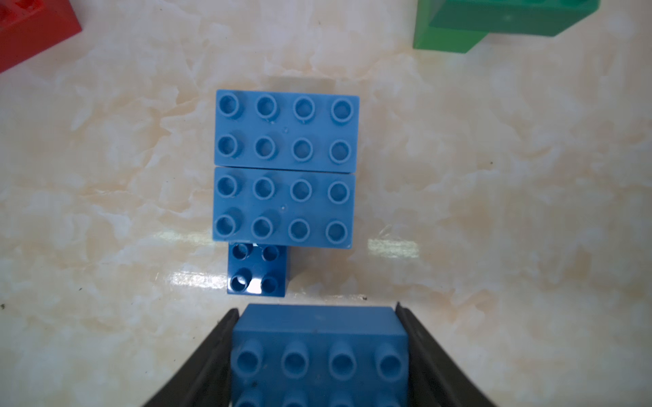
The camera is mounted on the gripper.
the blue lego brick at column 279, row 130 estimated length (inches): 2.5
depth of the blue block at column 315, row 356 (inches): 3.0
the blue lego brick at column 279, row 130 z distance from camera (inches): 3.9
